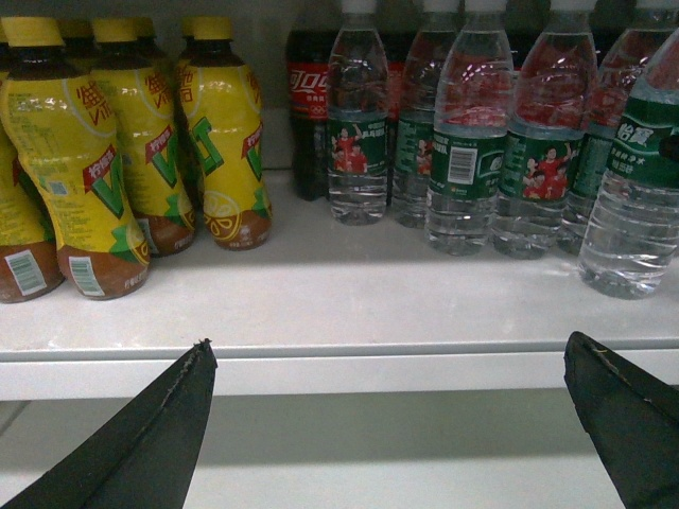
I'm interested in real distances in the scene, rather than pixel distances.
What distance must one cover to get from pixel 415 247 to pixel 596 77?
8.23 inches

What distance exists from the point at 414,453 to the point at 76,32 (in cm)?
53.3

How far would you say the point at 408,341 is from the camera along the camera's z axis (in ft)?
1.024

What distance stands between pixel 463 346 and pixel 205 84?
28.6cm

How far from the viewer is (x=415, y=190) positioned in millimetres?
448

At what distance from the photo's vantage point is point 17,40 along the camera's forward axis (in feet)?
0.866

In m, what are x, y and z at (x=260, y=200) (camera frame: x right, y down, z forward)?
(-0.084, -0.063, 0.414)

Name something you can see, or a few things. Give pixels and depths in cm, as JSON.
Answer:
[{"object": "dark cola bottle", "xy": [310, 106], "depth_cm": 46.2}]

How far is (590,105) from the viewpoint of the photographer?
343 mm

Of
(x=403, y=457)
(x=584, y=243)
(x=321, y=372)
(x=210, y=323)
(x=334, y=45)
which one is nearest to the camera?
(x=321, y=372)

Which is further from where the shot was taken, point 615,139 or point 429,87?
point 429,87

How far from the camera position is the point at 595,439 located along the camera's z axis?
0.295ft

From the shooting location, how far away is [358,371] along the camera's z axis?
1.006ft

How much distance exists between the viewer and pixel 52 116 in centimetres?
27.3

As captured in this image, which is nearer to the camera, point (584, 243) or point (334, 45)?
point (584, 243)

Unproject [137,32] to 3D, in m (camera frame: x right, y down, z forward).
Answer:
(-0.171, -0.191, 0.345)

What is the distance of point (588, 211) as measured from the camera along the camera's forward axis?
1.273 feet

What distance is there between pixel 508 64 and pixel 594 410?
32.9 centimetres
